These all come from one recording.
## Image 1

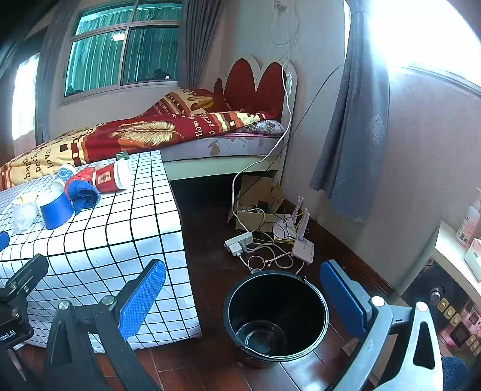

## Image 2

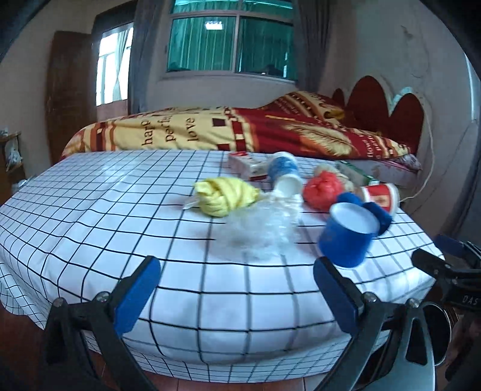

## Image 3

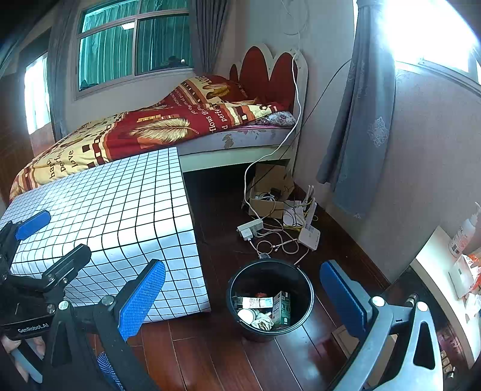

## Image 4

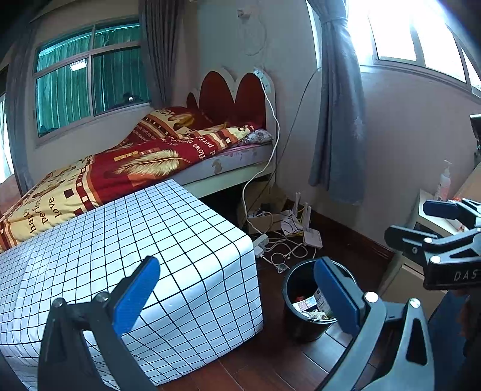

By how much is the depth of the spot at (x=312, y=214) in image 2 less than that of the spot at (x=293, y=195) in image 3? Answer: 929 mm
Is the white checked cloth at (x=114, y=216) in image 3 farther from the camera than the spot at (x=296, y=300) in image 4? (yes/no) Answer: No
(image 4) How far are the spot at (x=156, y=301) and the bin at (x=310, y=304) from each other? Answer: About 490 mm
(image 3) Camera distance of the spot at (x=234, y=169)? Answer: About 1441 mm
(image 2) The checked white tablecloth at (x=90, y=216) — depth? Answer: About 236 mm
